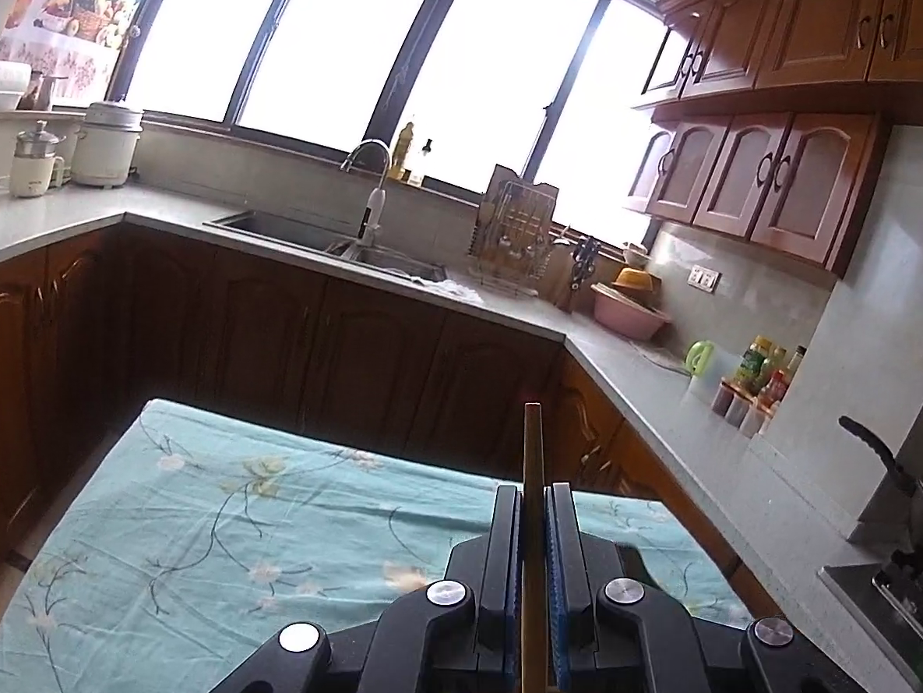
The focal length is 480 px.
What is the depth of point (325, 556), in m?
0.392
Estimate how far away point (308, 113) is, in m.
1.591
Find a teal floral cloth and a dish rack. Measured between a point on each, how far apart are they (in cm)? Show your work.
Teal floral cloth: pixel (212, 530), depth ≈ 35.0 cm
Dish rack: pixel (510, 242), depth ≈ 166.0 cm
Difference in the image plane ≈ 64.8 cm
Depth difference = 166.0 - 35.0 = 131.0 cm
Distance = √(difference in the image plane² + depth difference²) = √(64.8² + 131.0²) = 146.2 cm
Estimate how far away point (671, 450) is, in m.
0.860
